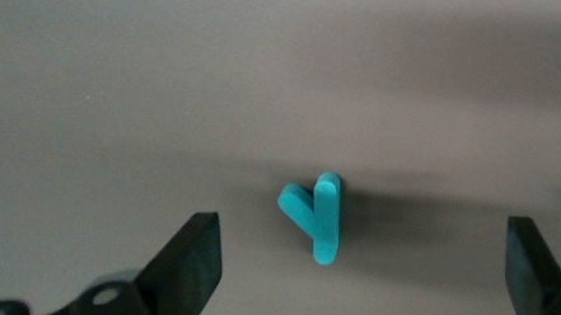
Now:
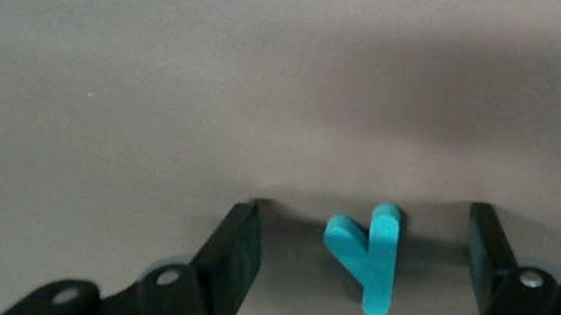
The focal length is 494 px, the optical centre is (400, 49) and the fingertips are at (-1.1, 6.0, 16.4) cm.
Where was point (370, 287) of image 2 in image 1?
[319, 239]
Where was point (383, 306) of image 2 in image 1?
[331, 253]
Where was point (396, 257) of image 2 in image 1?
[339, 211]
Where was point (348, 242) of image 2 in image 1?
[299, 205]
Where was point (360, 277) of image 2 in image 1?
[310, 232]
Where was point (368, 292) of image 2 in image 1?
[317, 244]
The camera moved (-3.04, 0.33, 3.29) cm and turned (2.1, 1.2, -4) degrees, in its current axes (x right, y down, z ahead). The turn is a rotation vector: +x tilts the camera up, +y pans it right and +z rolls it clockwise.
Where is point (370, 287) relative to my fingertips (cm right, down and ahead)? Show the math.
Same point in image 1: (319, 239)
Lens distortion: small
Without the rotation = (319, 239) rotated by (-2.1, -1.2, 4) degrees = (293, 254)
Shift in x = 293 - 370 = -77 px
Pixels from centre = 293 - 400 = -107 px
Depth = (focal length × move right - pixels from centre × move ahead) / shift = (494 × (-3.04) - (-107) × 3.29) / (-77) = (-1501.76 - (-352.03)) / (-77) = -1149.73 / (-77) = 14.9 cm
Right of the camera = (x - centre x) × depth / focal length = (370 - 400) × 14.9 / 494 = -0.9 cm
Down from the camera = (y - centre y) × depth / focal length = (287 - 49) × 14.9 / 494 = 7.2 cm
From the fingertips = (right, down, depth) - fingertips = (-0.9, 7.2, 14.9) - (-1.1, 6.0, 16.4) = (0.2, 1.2, -1.5) cm
Would closing now pinch that exact spot? maybe
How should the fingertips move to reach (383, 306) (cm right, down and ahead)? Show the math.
Same point in image 1: (331, 253)
Lens distortion: small
Without the rotation = (331, 253) rotated by (-2.1, -1.2, 4) degrees = (304, 269)
Shift in x = 304 - 383 = -79 px
Pixels from centre = 304 - 400 = -96 px
Depth = (focal length × move right - pixels from centre × move ahead) / shift = (494 × (-3.04) - (-96) × 3.29) / (-79) = (-1501.76 - (-315.84)) / (-79) = -1185.92 / (-79) = 15.0 cm
Right of the camera = (x - centre x) × depth / focal length = (383 - 400) × 15.0 / 494 = -0.5 cm
Down from the camera = (y - centre y) × depth / focal length = (306 - 49) × 15.0 / 494 = 7.8 cm
From the fingertips = (right, down, depth) - fingertips = (-0.5, 7.8, 15.0) - (-1.1, 6.0, 16.4) = (0.6, 1.8, -1.4) cm
Would closing now pinch that exact spot? maybe
